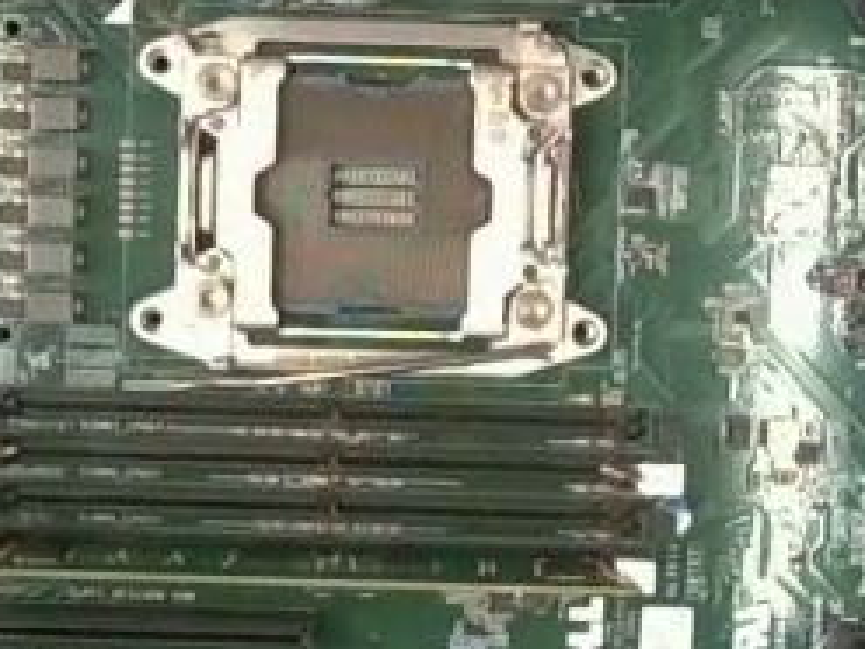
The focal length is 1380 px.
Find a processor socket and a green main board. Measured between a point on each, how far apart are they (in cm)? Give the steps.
Processor socket: pixel (378, 172), depth ≈ 29.7 cm
Green main board: pixel (772, 141), depth ≈ 30.1 cm
Difference across the image ≈ 8.7 cm
Depth difference = 30.1 - 29.7 = 0.4 cm
Total distance = sqrt(difference across the image^2 + depth difference^2) = sqrt(8.7^2 + 0.4^2) = 8.7 cm
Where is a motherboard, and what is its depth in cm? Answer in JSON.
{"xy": [315, 277], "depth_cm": 29.8}
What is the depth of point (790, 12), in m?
0.300
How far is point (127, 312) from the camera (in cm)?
30.0
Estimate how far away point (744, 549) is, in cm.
30.3
